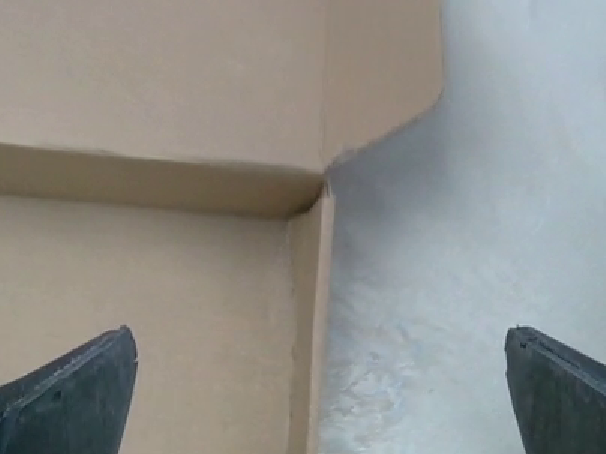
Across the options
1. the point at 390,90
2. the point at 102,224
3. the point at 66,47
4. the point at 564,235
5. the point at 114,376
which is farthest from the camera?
the point at 564,235

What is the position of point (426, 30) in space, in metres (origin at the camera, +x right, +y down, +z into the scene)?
(0.056, -0.089, 0.290)

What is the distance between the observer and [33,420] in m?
0.10

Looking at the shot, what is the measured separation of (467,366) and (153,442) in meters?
0.15

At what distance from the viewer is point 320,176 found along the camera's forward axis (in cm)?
27.5

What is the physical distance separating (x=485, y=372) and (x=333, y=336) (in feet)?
0.26

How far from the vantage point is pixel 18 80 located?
26.4 cm

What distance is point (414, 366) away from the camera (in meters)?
0.32

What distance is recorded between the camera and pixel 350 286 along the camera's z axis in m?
0.33

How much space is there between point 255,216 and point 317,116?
65mm

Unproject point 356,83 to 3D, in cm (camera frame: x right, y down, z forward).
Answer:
(2.5, -6.6, 29.5)

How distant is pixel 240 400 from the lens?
310 millimetres

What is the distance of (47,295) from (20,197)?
0.159ft

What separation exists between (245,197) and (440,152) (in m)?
0.11

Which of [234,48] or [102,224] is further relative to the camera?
[102,224]

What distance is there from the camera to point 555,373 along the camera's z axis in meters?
0.12

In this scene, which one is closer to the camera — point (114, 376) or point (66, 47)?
point (114, 376)

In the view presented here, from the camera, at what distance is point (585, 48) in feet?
1.19

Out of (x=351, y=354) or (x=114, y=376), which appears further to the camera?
(x=351, y=354)

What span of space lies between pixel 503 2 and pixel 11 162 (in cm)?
27.0

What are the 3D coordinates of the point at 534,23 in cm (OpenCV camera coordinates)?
(13.2, -11.6, 36.2)

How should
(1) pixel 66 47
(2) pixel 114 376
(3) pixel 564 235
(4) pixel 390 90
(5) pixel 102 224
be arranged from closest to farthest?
(2) pixel 114 376
(1) pixel 66 47
(4) pixel 390 90
(5) pixel 102 224
(3) pixel 564 235

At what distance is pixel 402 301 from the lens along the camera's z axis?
0.33 m
